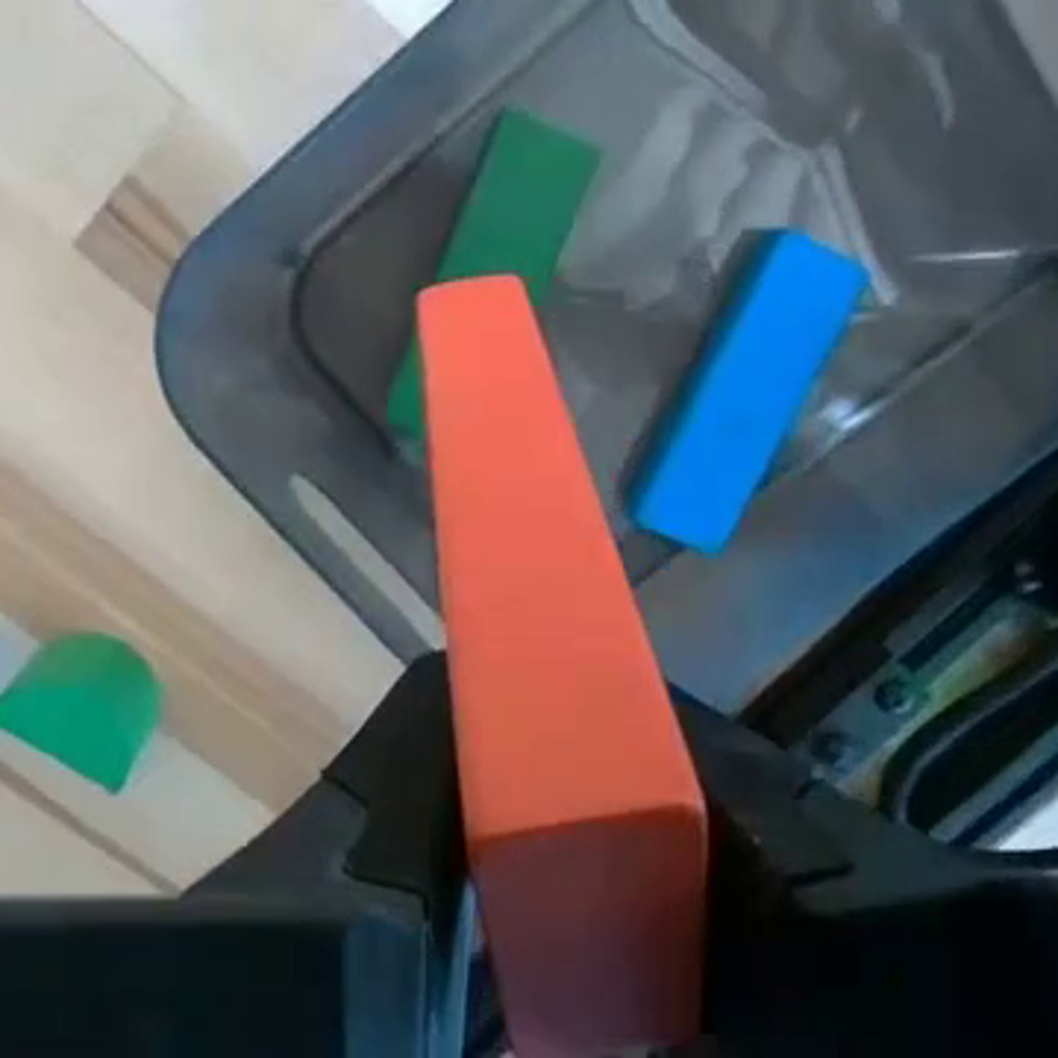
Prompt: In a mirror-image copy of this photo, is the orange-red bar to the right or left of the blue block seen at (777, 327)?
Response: Right.

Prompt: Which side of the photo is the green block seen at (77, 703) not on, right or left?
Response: Right.

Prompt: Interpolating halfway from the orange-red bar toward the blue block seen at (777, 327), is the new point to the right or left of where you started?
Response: Right.

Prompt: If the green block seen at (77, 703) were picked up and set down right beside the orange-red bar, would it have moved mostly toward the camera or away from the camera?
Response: Toward the camera.

